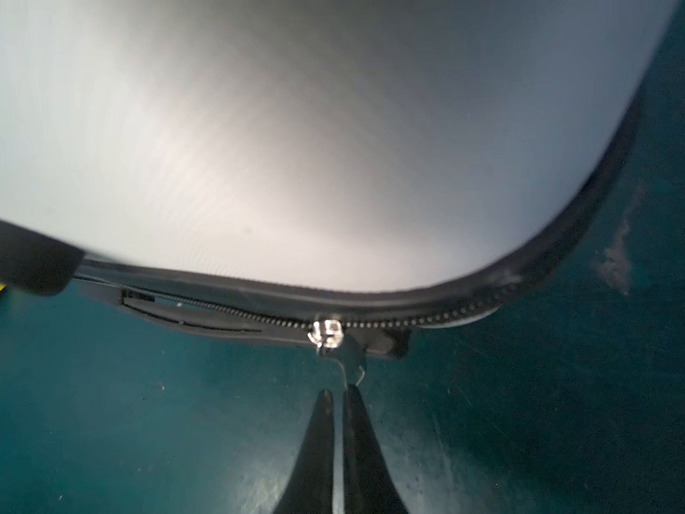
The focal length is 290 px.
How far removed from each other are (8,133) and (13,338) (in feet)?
1.614

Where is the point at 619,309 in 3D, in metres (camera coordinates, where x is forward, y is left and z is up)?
(0.140, -0.128, -0.023)

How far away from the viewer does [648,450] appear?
0.126 meters

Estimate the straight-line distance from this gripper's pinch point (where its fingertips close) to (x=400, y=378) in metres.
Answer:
0.083

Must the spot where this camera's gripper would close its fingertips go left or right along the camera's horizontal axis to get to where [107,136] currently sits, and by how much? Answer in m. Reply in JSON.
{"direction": "left", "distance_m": 0.034}

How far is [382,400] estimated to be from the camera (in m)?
0.169

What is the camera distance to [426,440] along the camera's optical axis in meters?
0.156

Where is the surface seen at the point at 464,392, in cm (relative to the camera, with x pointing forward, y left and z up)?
(15.5, -6.2, -6.5)

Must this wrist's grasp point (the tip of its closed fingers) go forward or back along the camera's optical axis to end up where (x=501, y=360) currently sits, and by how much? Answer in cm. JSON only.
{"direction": "forward", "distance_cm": 5.6}

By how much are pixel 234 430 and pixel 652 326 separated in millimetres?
234

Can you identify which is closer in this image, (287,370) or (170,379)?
(287,370)

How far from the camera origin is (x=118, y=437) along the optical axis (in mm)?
239

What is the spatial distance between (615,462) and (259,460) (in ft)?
0.588

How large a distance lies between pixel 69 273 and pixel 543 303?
0.192 metres

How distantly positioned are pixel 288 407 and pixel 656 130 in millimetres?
254

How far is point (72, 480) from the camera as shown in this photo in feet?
0.805

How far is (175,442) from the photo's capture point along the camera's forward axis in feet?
0.707

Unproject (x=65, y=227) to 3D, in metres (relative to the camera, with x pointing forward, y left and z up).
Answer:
(0.060, 0.061, 0.006)

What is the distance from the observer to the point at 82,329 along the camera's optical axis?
0.997ft

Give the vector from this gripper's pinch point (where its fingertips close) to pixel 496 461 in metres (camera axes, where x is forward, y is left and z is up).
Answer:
(0.046, -0.077, -0.044)

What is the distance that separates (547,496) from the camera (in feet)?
0.437

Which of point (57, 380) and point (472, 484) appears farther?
point (57, 380)

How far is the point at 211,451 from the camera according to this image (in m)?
0.201

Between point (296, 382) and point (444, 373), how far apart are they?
0.302 feet

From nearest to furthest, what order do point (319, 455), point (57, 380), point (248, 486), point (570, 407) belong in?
1. point (319, 455)
2. point (570, 407)
3. point (248, 486)
4. point (57, 380)

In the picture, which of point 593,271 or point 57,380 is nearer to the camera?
point 593,271

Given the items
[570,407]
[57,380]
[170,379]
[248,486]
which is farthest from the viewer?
[57,380]
